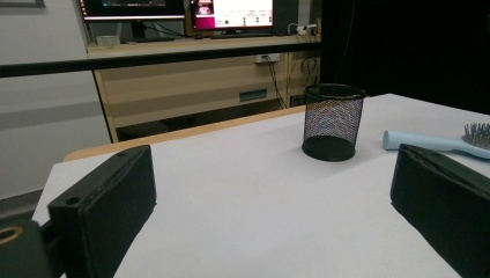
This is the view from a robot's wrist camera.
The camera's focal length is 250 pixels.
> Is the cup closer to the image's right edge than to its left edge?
Yes
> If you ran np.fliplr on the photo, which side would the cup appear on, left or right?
Left
